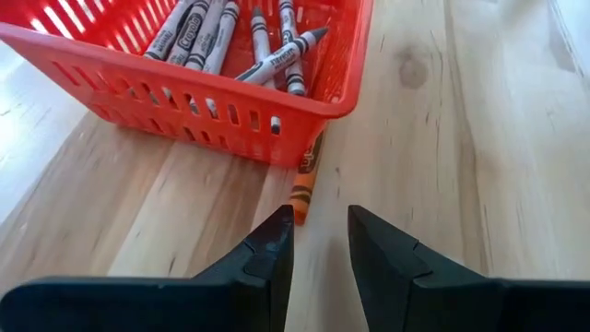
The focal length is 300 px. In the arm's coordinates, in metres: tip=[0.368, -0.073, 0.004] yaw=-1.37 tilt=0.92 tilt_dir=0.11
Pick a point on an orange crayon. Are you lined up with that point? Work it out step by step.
Orange crayon: at (300, 199)
Going straight down, the gripper lands at: (317, 234)
Gap right in the picture ≈ -0.009 m
Gap up in the picture ≈ 0.012 m
Picture right, in the arm's axes = (cos(yaw), sin(yaw)) = (cos(-1.37), sin(-1.37)) = (0.199, -0.980)
Picture up, in the arm's axes = (-sin(yaw), cos(yaw)) = (0.980, 0.199)
Move = gap right × picture right + gap up × picture up = -0.009 × (0.199, -0.980) + 0.012 × (0.980, 0.199) = (0.010, 0.011) m
New position = tip + move = (0.368, -0.073) + (0.010, 0.011) = (0.378, -0.062) m
Distance to move = √(0.010² + 0.011²) = 0.015 m
Lined up (within 0.02 m)? 0.015 < 0.02, so yes
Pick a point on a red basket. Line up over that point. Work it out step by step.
Red basket: at (95, 72)
Going straight down, the gripper lands at: (317, 234)
Gap right in the picture ≈ -0.077 m
Gap up in the picture ≈ 0.030 m
Picture right, in the arm's axes = (cos(yaw), sin(yaw)) = (cos(-1.37), sin(-1.37)) = (0.199, -0.980)
Picture up, in the arm's axes = (-sin(yaw), cos(yaw)) = (0.980, 0.199)
Move = gap right × picture right + gap up × picture up = -0.077 × (0.199, -0.980) + 0.030 × (0.980, 0.199) = (0.014, 0.081) m
New position = tip + move = (0.368, -0.073) + (0.014, 0.081) = (0.382, 0.008) m
Distance to move = √(0.014² + 0.081²) = 0.082 m
Lined up before moving (within 0.02 m)? 0.082 ≥ 0.02, so no
